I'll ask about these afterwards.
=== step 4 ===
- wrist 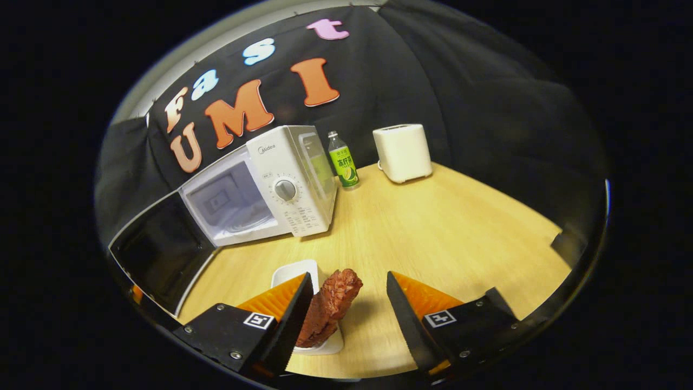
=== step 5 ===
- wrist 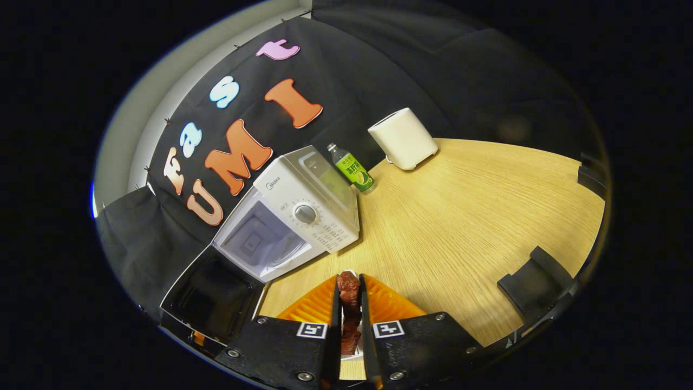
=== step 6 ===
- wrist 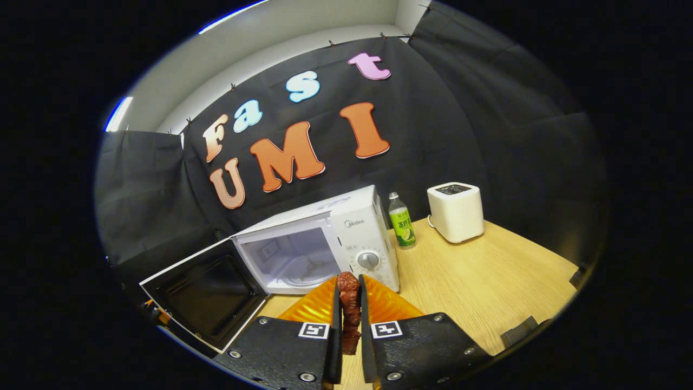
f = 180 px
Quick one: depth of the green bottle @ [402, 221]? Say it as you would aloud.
fifty-one centimetres

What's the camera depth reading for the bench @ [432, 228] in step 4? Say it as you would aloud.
twenty-six centimetres

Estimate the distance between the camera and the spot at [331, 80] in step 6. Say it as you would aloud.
sixty-seven centimetres

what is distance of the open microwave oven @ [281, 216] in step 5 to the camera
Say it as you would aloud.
thirty-two centimetres

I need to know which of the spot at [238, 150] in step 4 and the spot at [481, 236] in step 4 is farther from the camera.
the spot at [238, 150] in step 4

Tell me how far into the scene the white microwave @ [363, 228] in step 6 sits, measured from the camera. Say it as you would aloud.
twenty-nine centimetres

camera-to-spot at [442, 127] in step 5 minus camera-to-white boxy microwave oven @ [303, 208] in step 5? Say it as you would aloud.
thirty-four centimetres

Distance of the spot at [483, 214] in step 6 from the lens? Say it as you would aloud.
sixty-six centimetres

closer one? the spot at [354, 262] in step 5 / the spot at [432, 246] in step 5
the spot at [432, 246] in step 5

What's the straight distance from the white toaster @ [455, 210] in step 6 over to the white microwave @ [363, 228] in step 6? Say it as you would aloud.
twenty-eight centimetres

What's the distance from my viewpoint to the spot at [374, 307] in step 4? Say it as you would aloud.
sixteen centimetres

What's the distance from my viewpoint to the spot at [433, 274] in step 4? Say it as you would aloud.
eighteen centimetres

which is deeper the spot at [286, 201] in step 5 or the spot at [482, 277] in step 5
the spot at [286, 201] in step 5

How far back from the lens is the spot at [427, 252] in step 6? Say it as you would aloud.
forty-six centimetres

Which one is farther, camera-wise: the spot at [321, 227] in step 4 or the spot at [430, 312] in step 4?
the spot at [321, 227] in step 4

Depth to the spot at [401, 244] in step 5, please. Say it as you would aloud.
twenty-seven centimetres

